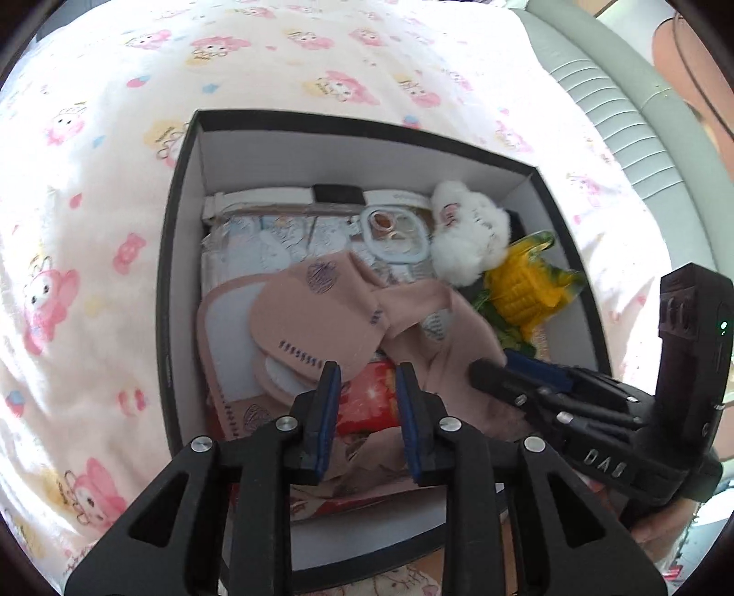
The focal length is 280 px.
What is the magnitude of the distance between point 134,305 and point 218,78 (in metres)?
0.274

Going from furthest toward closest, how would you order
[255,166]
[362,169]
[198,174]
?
[362,169] → [255,166] → [198,174]

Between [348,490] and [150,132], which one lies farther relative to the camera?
[150,132]

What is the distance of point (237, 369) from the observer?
132 mm

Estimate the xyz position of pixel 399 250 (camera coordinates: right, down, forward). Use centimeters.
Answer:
(2.4, -3.4, 19.5)

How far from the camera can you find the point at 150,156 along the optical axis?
0.575 feet

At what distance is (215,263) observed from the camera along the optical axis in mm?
153

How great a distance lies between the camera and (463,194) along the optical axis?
0.679ft

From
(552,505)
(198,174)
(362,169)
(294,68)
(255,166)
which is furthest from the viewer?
(294,68)

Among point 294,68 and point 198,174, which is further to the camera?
point 294,68

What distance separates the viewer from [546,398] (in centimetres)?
11.1

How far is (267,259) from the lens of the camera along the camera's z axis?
0.538 feet

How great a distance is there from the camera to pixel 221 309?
139mm

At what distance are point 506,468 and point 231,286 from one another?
0.151 m

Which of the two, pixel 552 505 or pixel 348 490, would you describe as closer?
pixel 552 505

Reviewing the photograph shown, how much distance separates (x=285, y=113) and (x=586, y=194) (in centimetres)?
51.4

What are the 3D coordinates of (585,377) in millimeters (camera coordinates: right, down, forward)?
(143, 51, 136)

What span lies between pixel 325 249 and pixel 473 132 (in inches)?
14.42

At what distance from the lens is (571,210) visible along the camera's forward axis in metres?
0.362

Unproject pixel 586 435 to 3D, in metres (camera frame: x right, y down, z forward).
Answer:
(0.094, 0.058, 0.081)

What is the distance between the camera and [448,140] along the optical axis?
17.3 cm

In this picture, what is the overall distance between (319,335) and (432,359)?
0.222ft

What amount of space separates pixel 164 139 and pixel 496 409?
1.136 ft
